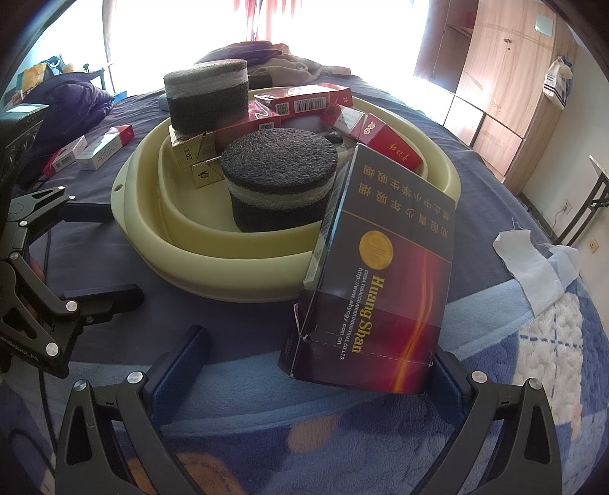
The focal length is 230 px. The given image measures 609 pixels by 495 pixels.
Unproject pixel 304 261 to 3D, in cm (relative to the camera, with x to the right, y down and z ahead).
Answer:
(0.0, 0.0, 9.3)

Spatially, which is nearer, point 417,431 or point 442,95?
point 417,431

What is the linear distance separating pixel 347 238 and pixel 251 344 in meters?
0.075

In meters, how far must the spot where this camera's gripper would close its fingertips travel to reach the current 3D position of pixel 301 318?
0.056

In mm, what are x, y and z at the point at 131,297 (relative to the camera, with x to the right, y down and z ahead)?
(-104, 22, 115)

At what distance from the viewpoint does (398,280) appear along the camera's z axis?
0.082 m

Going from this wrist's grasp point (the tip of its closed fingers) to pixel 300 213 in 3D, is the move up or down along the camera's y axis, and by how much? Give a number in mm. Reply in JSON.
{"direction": "up", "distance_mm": 61}

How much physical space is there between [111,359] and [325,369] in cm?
12.8

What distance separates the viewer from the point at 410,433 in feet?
0.283

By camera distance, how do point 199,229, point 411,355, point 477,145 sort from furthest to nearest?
1. point 477,145
2. point 199,229
3. point 411,355

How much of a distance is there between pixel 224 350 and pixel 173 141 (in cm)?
15.2

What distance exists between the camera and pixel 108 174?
0.699 ft

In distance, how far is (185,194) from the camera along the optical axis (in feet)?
0.522

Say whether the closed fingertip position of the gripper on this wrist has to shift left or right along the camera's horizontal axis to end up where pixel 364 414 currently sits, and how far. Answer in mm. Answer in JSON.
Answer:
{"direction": "right", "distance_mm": 28}

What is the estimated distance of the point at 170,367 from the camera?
0.246 feet

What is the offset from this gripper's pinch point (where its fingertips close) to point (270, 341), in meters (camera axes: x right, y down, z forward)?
(-0.019, 0.005, -0.012)

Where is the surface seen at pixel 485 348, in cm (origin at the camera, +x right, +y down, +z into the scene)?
(11.3, 5.5, 10.8)

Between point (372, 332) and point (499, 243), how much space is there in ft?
0.592

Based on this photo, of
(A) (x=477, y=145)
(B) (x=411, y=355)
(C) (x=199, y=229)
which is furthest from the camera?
(A) (x=477, y=145)

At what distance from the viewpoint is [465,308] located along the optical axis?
12.8 centimetres

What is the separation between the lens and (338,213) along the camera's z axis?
3.25 inches

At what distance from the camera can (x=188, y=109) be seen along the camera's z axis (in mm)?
138

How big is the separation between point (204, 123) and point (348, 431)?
0.709ft

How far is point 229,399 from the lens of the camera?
3.73 inches

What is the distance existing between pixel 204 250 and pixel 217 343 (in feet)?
0.161

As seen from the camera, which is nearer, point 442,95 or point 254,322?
point 254,322

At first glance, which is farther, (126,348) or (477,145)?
(477,145)
